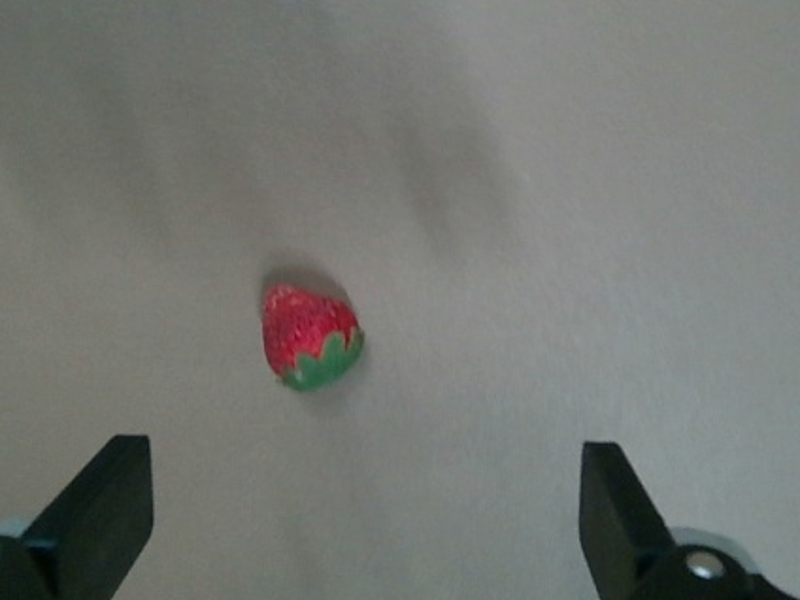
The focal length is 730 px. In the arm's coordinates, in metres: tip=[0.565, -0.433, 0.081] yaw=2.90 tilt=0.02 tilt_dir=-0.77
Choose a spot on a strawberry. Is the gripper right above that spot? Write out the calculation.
Strawberry: pixel (314, 334)
Going straight down, the gripper lands at: (386, 369)
Offset right in the picture ≈ -0.020 m
Offset up in the picture ≈ 0.019 m
Picture right, in the arm's axes = (cos(yaw), sin(yaw)) = (cos(2.90), sin(2.90)) = (-0.971, 0.239)
Picture up, in the arm's axes = (-sin(yaw), cos(yaw)) = (-0.239, -0.971)
Move = offset right × picture right + offset up × picture up = -0.020 × (-0.971, 0.239) + 0.019 × (-0.239, -0.971) = (0.015, -0.023) m
Goal = tip + move = (0.565, -0.433) + (0.015, -0.023) = (0.580, -0.456) m
Distance to move = √(0.015² + (-0.023)²) = 0.027 m
Lined up (within 0.02 m)? 0.027 ≥ 0.02, so no
